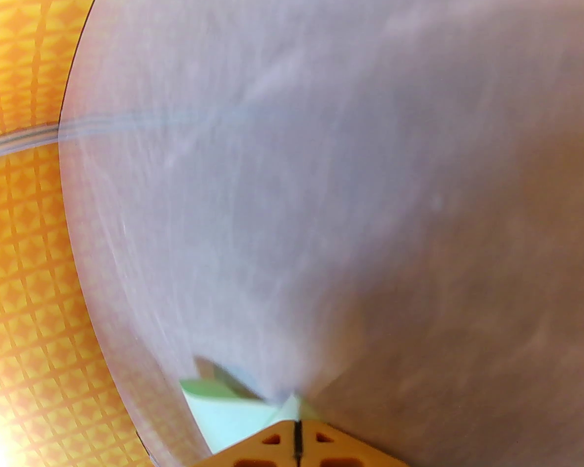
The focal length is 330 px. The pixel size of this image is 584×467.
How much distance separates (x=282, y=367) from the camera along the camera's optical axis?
0.291 feet

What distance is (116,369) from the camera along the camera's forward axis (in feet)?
1.391

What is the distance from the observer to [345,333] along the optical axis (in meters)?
0.068

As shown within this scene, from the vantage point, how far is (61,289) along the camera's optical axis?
55.8 cm

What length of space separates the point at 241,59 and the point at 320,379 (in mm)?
84

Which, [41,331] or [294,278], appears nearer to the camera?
[294,278]

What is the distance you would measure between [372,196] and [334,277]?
2.0 cm

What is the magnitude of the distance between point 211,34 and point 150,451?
0.699m

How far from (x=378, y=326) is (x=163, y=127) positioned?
0.102 m

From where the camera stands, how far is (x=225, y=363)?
0.115 meters

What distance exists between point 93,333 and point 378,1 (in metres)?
0.755

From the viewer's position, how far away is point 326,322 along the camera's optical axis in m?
0.072

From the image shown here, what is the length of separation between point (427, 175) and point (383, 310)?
2.7cm

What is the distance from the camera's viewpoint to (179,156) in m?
0.107

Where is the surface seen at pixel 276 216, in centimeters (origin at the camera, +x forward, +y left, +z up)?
(7.7, 0.3, 0.4)

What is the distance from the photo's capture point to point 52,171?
55.4cm

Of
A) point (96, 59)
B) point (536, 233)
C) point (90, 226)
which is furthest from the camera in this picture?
point (90, 226)

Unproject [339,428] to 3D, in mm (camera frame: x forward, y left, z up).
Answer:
(76, -13, -52)

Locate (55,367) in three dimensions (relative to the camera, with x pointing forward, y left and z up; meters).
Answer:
(0.520, 0.514, -0.277)

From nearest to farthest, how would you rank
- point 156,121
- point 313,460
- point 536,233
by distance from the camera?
point 536,233 → point 313,460 → point 156,121

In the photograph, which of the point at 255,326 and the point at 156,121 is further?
the point at 156,121

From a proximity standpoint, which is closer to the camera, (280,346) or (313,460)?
(313,460)

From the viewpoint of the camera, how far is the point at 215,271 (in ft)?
0.342
